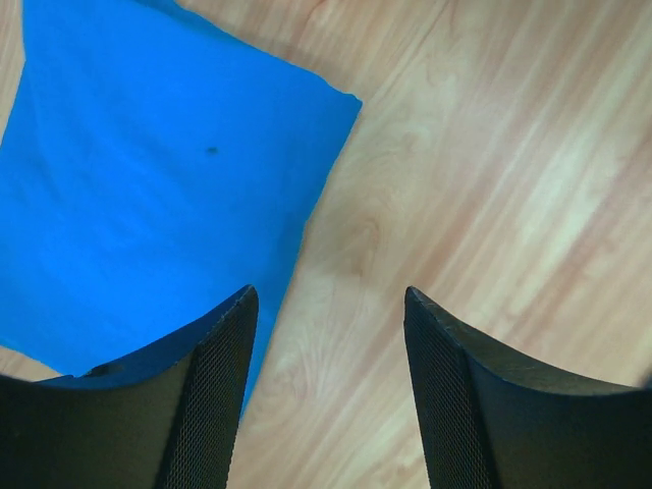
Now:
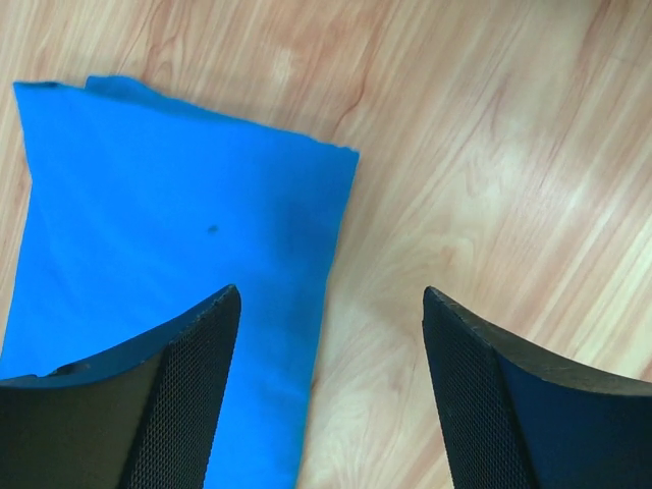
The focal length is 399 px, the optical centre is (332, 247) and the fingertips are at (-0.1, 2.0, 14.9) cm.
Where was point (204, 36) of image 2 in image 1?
out of view
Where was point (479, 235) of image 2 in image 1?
[437, 124]
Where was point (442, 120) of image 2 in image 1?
[407, 13]
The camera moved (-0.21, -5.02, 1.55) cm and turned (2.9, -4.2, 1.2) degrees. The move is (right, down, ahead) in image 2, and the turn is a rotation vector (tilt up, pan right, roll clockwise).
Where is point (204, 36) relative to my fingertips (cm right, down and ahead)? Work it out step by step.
In image 1: out of view, so can't triangulate
Depth by eye ≈ 22.2 cm
Right of the camera ≈ -7.3 cm
Down from the camera ≈ -11.9 cm
From the fingertips = (right, down, depth) − fingertips = (-7.3, -11.9, 22.2) − (-0.1, 2.0, 14.9) = (-7.2, -13.9, 7.3) cm
Between the fingers? no
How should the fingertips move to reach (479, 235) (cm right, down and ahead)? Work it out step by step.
In image 1: (437, 124)
Lens distortion: small
Without the rotation = (437, 124) rotated by (-2.9, 4.2, -1.2) degrees = (465, 141)
Shift in y = 141 − 235 = -94 px
Pixels from centre = 141 − 247 = -106 px
Depth = (focal length × move down − pixels from centre × move ahead) / shift = (399 × (-5.02) − (-106) × 1.55) / (-94) = (-2002.98 − (-164.3)) / (-94) = -1838.68 / (-94) = 19.6 cm
Right of the camera = (x − centre x) × depth / focal length = (479 − 332) × 19.6 / 399 = 7.2 cm
Down from the camera = (y − centre y) × depth / focal length = (235 − 247) × 19.6 / 399 = -0.6 cm
From the fingertips = (right, down, depth) − fingertips = (7.2, -0.6, 19.6) − (-0.1, 2.0, 14.9) = (7.3, -2.6, 4.7) cm
Between the fingers? no
